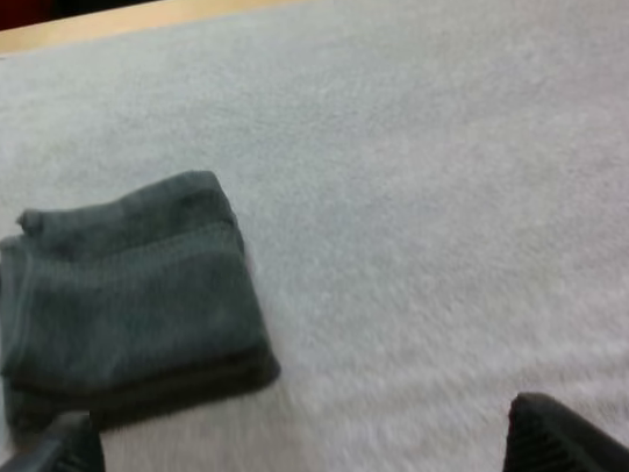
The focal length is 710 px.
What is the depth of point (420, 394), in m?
0.42
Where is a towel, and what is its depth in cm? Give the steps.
Location: (130, 294)
Edge pixels: (0, 332), (249, 273)
Apparent size = √((249 − 0)² + (332 − 273)²) = 256 px
Actual size ≈ 14.4 cm
Distance from the camera = focal length × actual size / apparent size = 710 × 14.4 / 256 = 39.9 cm
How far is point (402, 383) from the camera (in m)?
0.42
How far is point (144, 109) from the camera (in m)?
0.62
